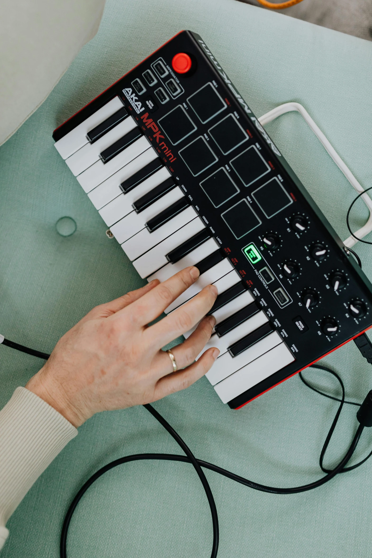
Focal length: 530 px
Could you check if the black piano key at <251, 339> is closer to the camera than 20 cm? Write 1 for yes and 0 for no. 0
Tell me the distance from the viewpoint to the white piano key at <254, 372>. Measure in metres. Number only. 0.518
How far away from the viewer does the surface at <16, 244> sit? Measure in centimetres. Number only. 56.0
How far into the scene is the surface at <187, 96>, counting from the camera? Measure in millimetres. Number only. 502
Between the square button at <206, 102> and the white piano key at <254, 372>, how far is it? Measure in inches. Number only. 10.4
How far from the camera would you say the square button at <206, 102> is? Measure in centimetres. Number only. 49.7
